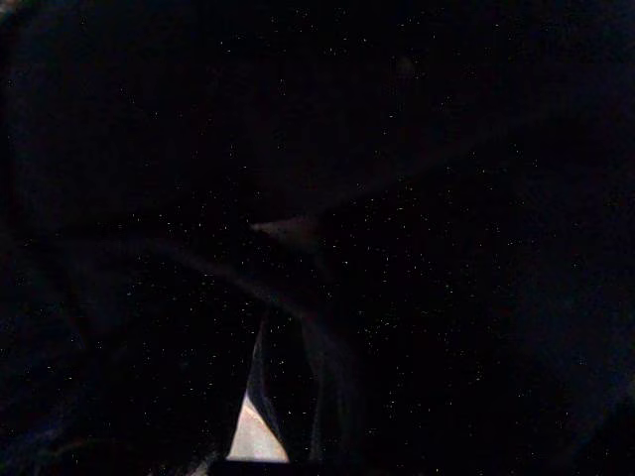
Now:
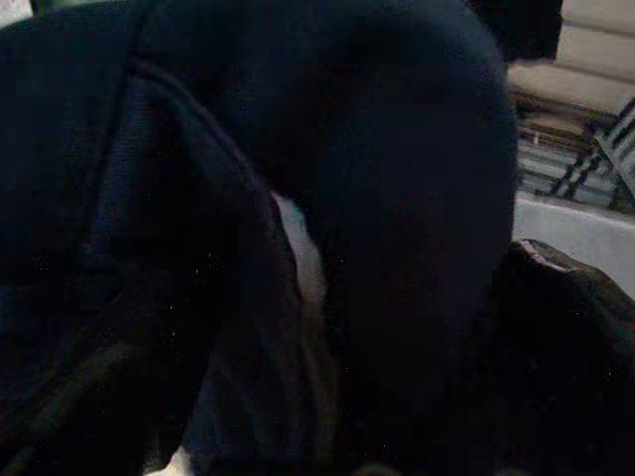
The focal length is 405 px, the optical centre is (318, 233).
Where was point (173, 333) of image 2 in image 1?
on the gripper
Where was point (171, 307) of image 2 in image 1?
on the gripper
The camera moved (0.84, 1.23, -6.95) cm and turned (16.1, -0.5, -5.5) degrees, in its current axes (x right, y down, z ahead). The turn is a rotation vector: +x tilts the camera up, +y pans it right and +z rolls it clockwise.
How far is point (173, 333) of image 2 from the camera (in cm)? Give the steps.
Same point in image 1: it moves with the camera, so can't triangulate
Depth by eye ~ 6.4 cm
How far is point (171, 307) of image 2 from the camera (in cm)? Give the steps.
Same point in image 1: it moves with the camera, so can't triangulate
Depth by eye ~ 6.4 cm
